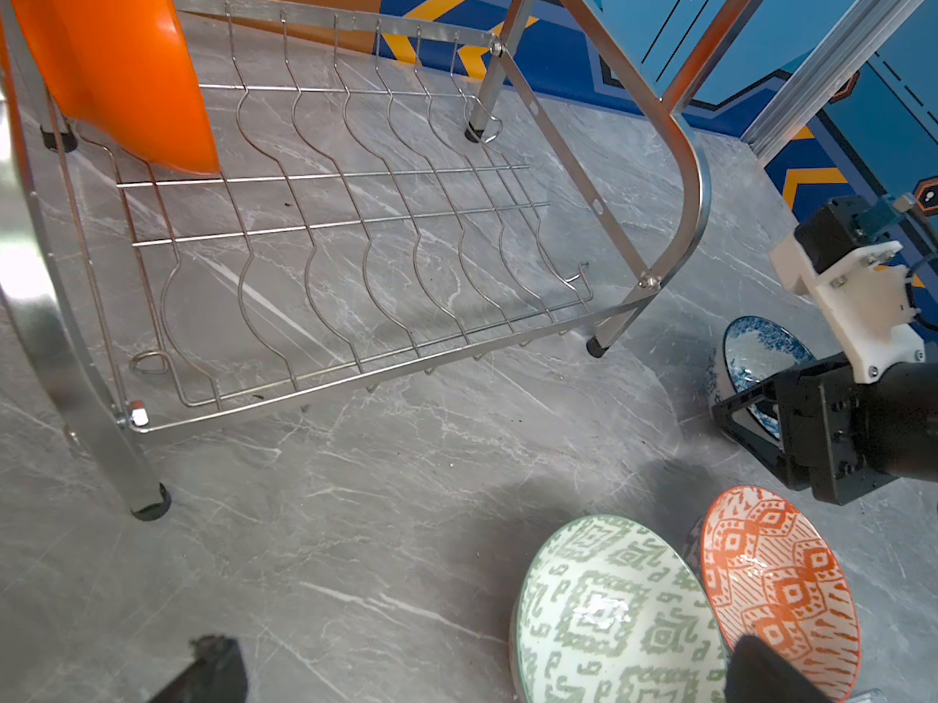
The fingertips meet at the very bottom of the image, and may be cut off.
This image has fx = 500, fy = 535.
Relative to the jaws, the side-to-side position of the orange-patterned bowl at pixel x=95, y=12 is 0.155 meters to the left.
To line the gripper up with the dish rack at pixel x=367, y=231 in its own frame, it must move 0.015 meters up.
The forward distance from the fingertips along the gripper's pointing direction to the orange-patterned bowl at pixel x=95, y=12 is 0.181 meters.
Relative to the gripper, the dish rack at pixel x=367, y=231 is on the left.
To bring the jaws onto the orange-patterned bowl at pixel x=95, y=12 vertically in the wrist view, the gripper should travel 0.122 meters up.
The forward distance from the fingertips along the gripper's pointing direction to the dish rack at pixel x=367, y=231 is 0.315 meters.
